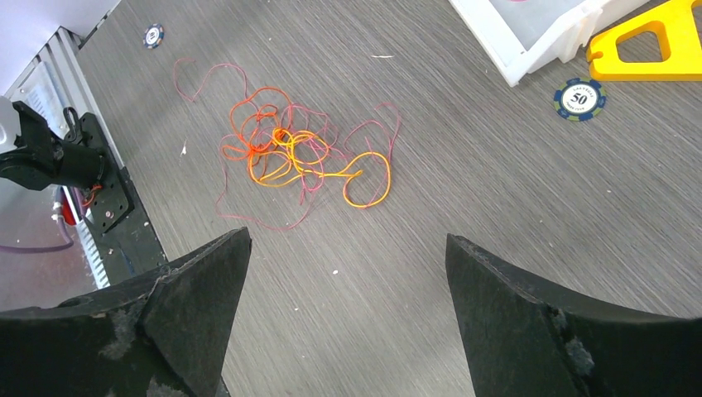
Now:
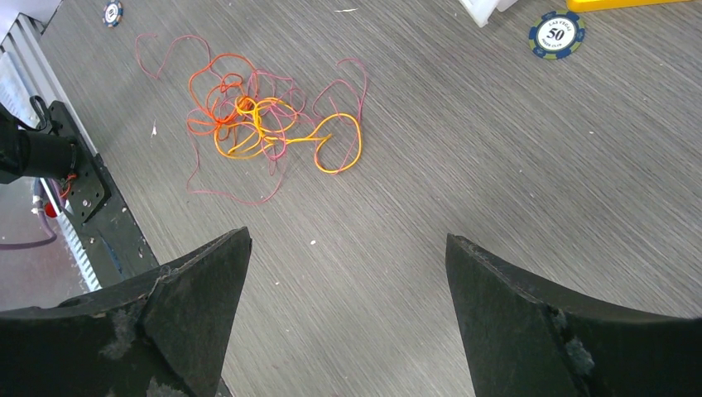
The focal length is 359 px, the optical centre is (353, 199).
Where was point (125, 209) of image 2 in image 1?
[147, 223]
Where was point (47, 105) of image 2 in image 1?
[79, 116]
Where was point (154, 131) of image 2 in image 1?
[184, 151]
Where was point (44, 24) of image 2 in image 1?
[82, 39]
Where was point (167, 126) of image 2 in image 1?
[197, 146]
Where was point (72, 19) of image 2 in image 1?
[112, 37]
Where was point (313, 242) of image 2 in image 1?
[335, 272]
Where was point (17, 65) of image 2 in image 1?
[52, 75]
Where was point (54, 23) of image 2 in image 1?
[93, 39]
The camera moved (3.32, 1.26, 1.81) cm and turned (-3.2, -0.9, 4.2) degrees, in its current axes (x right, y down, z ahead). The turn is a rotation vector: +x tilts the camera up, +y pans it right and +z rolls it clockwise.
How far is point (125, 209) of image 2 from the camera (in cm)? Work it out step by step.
In image 1: (147, 223)
Lens distortion: small
Corrected for the turn = (147, 223) rotated by (3.2, 0.9, -4.2) degrees = (157, 217)
Disparity in x = 157 - 125 = 32 px
Pixels from centre = 157 - 353 = -196 px
Depth = (focal length * move right - pixels from centre * move ahead) / disparity = (359 * 3.32 - (-196) * 1.81) / 32 = (1191.88 - (-354.76)) / 32 = 1546.64 / 32 = 48.3 cm
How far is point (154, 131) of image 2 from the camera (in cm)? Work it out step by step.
In image 1: (184, 151)
Lens distortion: small
Corrected for the turn = (184, 151) rotated by (3.2, 0.9, -4.2) degrees = (186, 143)
Disparity in x = 186 - 154 = 32 px
Pixels from centre = 186 - 353 = -167 px
Depth = (focal length * move right - pixels from centre * move ahead) / disparity = (359 * 3.32 - (-167) * 1.81) / 32 = (1191.88 - (-302.27)) / 32 = 1494.15 / 32 = 46.7 cm
